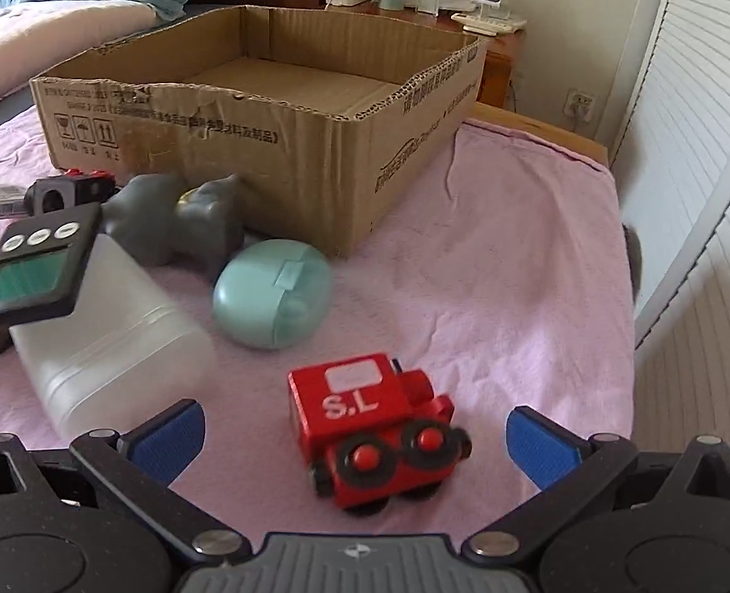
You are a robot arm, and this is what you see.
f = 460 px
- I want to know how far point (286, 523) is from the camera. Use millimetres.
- Looks like 144 millimetres.
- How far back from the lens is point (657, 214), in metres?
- It's about 0.733 metres away.
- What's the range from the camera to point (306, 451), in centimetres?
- About 14.5 centimetres.
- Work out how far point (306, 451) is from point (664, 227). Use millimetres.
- Around 786 millimetres, point to point.
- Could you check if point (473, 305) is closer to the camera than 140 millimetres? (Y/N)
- N
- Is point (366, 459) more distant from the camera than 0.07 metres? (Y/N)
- Y
